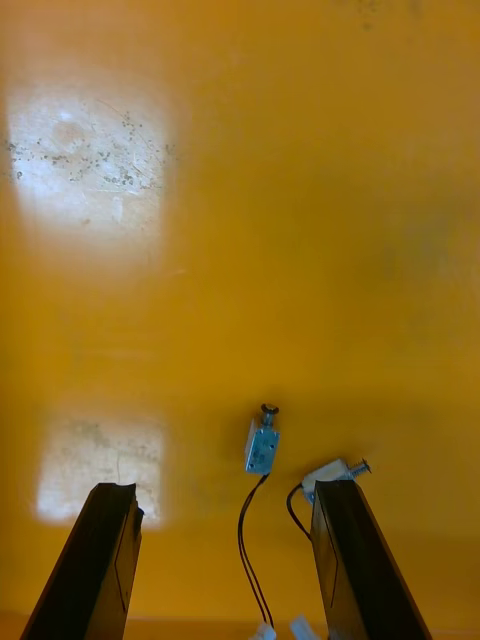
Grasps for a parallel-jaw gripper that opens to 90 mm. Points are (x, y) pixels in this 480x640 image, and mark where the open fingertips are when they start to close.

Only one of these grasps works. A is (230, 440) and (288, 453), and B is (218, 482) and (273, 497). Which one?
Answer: A

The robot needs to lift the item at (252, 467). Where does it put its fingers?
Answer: [[220, 430], [302, 442]]

